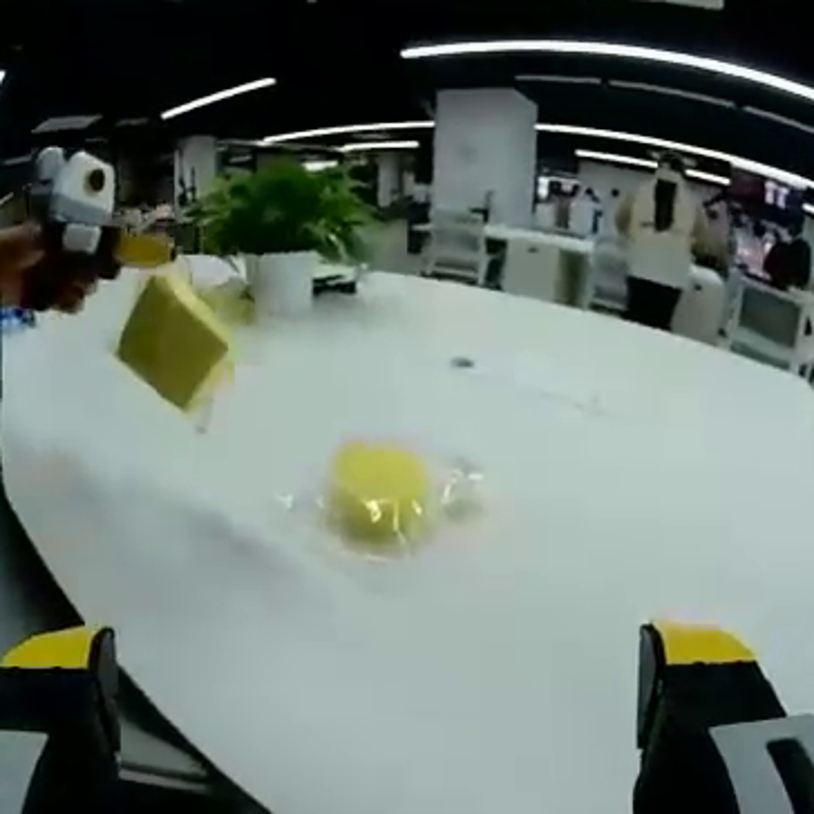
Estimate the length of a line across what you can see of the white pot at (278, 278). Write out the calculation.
Real size ≈ 12.2 cm
Edges: (250, 286), (311, 282)
Size in the image = √((311 - 250)² + (286 - 282)²) = 61 px
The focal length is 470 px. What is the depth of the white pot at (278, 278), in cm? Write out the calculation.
Depth = focal length × real size / size in the image = 470 × 12.2 / 61 = 94.0 cm
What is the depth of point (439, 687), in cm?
24.1
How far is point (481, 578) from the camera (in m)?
0.320
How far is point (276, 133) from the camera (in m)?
5.073
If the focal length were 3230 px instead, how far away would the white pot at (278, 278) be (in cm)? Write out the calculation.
Depth = focal length × real size / size in the image = 3230 × 12.2 / 61 = 646.0 cm
